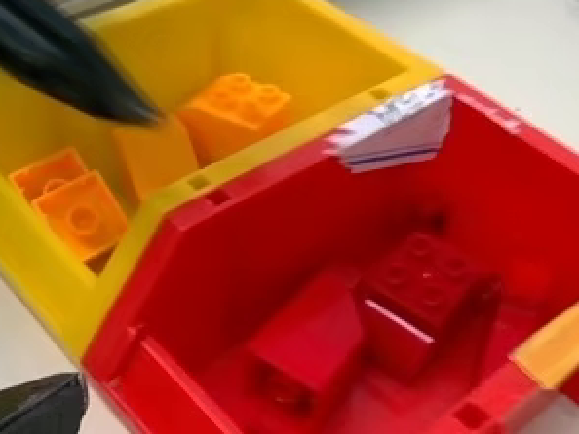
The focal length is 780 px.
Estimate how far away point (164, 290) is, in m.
0.25
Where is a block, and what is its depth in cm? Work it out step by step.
Pixel: (236, 111)
Edge pixels: (191, 133), (279, 90)
Span in the image = √((279 - 191)² + (133 - 90)²) = 98 px
True span ≈ 4.3 cm
Distance from the camera = focal length · true span / span in the image = 780 · 4.3 / 98 = 34.2 cm
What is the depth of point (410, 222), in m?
0.33
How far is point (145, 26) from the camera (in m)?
0.33
